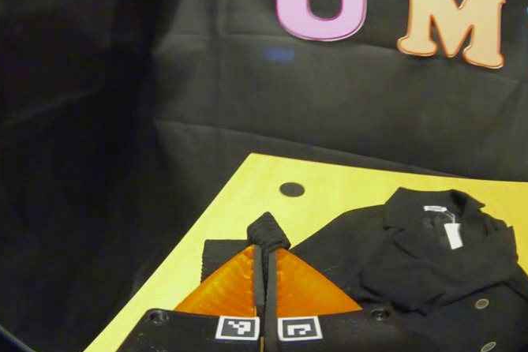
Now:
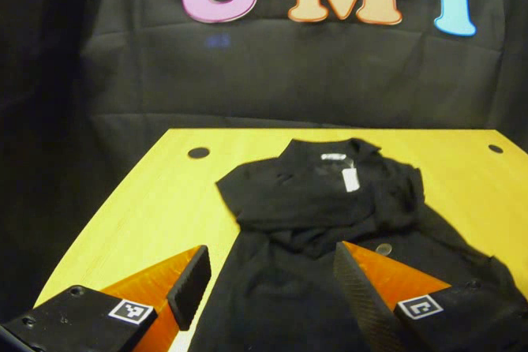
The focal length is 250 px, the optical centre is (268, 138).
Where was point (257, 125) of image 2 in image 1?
[347, 160]
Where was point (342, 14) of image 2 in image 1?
[450, 51]
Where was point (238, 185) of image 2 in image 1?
[343, 235]
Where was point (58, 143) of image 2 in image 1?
[115, 148]
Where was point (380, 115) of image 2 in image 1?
[469, 163]
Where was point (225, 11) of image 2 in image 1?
[326, 29]
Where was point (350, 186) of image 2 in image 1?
[453, 243]
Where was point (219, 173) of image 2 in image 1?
[320, 217]
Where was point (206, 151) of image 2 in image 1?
[300, 189]
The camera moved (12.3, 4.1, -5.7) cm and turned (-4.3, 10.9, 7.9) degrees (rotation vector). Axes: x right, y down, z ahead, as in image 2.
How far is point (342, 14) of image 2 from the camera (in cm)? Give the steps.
Match in image 1: (450, 51)
Lens distortion: too large to triangulate
Depth ≈ 60.5 cm
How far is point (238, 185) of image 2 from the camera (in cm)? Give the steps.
Match in image 1: (343, 235)
Lens distortion: too large to triangulate
Depth ≈ 41.8 cm
